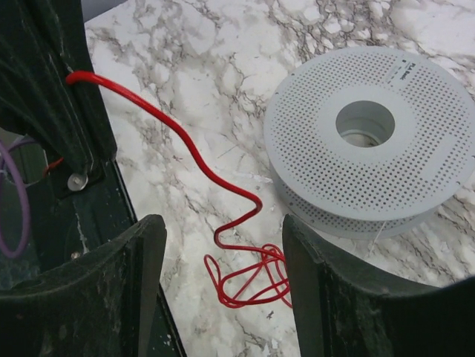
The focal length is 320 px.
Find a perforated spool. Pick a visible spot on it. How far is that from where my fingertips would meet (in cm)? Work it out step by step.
Where the fingertips would meet: pixel (222, 221), depth ≈ 14.9 cm
Perforated spool: pixel (372, 92), depth ≈ 32.5 cm
Ahead = object depth − fingertip depth = 32.5 − 14.9 = 17.6 cm
Right of the fingertips ≈ 14.6 cm
Down from the fingertips ≈ -10.8 cm
Straight-line distance = √(ahead² + right² + down²) = √(17.6² + 14.6² + (-10.8)²) = 25.3 cm
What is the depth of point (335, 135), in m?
0.314
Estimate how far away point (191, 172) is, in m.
0.406
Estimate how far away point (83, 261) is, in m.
0.091
